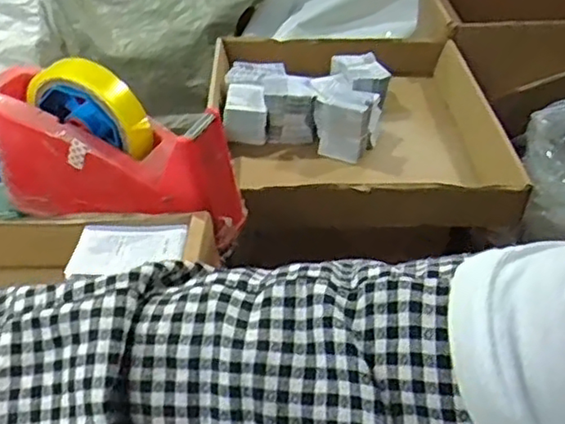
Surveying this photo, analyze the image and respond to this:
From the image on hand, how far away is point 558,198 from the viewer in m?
0.80

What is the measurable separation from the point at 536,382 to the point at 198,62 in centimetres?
115.2

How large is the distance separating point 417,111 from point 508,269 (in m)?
0.71

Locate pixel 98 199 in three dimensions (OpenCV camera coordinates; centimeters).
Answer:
(-13.9, -1.0, 48.7)

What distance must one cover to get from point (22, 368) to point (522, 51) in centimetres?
93.3

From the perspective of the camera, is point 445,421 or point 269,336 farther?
point 269,336

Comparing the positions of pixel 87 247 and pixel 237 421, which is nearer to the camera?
pixel 237 421

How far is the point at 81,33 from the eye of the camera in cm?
122.9

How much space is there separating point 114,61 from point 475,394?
1.10 metres

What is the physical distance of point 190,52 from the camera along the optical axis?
1.27 m

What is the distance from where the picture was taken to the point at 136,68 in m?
1.22

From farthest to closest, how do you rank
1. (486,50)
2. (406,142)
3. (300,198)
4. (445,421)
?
(486,50)
(406,142)
(300,198)
(445,421)

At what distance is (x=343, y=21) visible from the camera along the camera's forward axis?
1409 mm

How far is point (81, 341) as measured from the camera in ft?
0.86

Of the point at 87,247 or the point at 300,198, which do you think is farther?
the point at 300,198

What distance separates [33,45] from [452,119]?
0.80m

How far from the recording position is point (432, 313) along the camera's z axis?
0.773ft

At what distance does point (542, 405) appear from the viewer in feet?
0.69

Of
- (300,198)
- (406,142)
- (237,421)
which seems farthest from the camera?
(406,142)

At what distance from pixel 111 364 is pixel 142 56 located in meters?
1.09

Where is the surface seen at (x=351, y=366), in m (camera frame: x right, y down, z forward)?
(0.025, 0.057, 0.237)

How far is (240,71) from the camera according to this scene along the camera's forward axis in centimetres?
88.4

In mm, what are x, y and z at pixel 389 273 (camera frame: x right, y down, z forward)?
(43, 25, 255)
